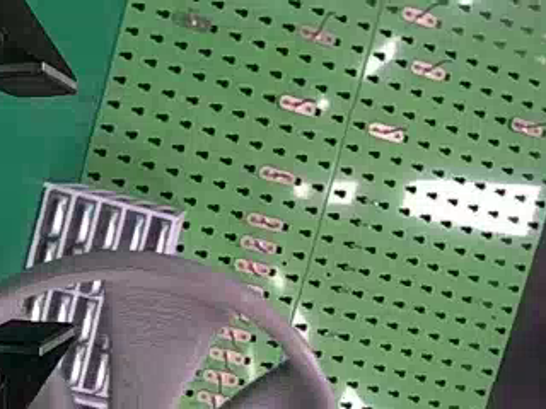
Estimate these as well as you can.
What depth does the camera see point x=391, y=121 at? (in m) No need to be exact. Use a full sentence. Point x=391, y=121 is at a depth of 0.79 m.
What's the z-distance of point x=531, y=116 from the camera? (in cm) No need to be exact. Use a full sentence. The z-distance from the camera to point x=531, y=116 is 84 cm.
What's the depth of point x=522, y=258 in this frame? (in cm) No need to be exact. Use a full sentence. Relative to the camera, point x=522, y=258 sits at a depth of 85 cm.
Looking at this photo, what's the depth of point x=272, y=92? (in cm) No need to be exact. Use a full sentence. The z-distance from the camera to point x=272, y=92 is 75 cm.
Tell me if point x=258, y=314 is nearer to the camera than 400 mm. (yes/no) yes
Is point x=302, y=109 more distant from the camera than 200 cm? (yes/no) no
